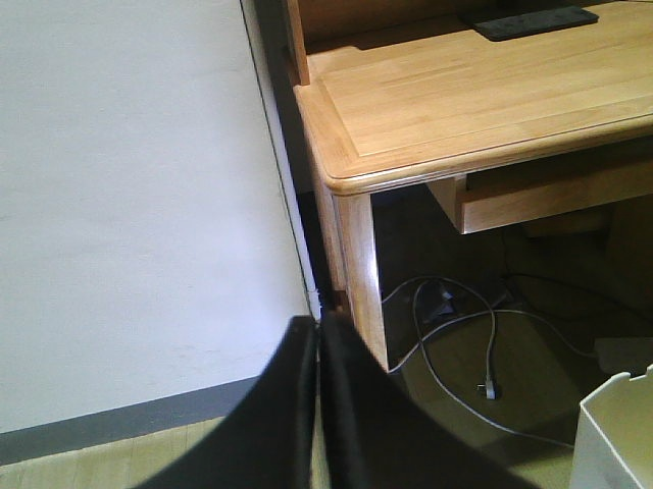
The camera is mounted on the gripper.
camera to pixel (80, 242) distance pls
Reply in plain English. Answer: The z-distance from the camera to pixel (80, 242) is 87.3 cm.
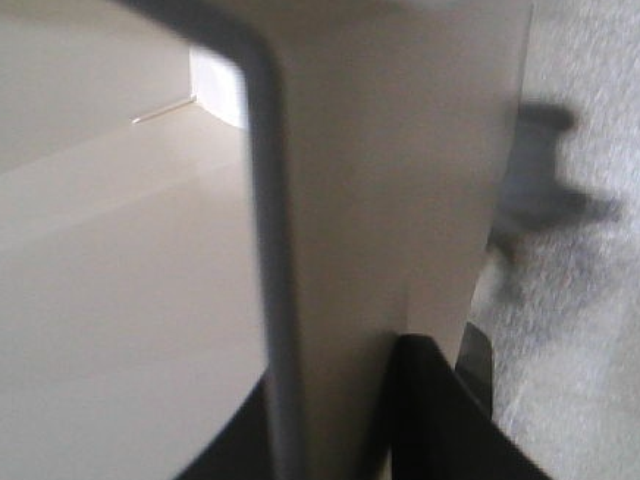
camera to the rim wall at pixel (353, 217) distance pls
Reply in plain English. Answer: The z-distance from the camera to the rim wall at pixel (353, 217) is 9.1 cm.
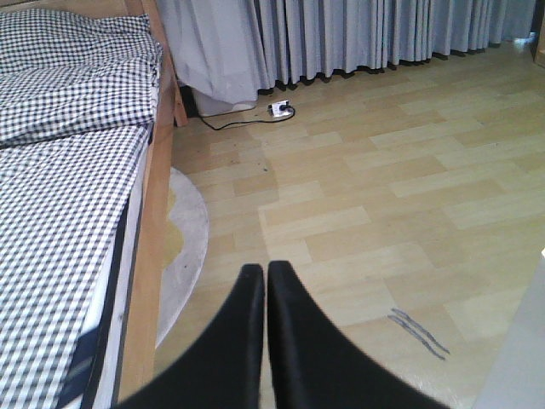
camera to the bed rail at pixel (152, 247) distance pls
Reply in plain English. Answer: The z-distance from the camera to the bed rail at pixel (152, 247) is 102.8 cm.
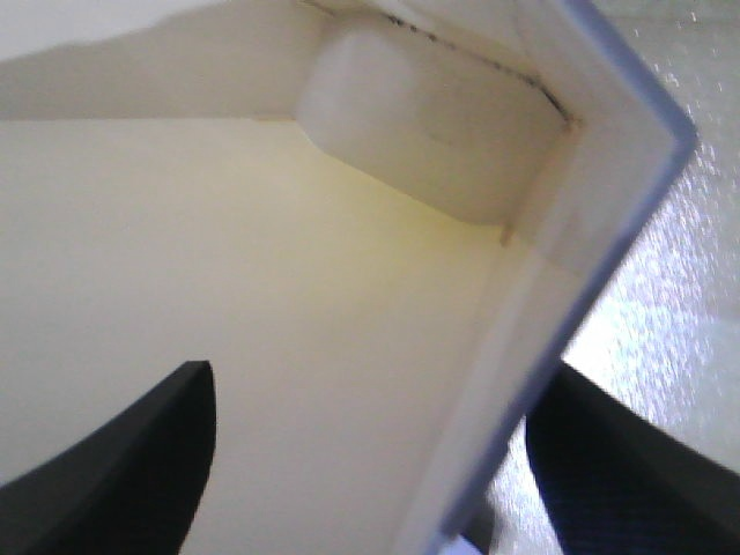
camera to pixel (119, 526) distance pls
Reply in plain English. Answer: The z-distance from the camera to pixel (119, 526) is 7.8 cm.
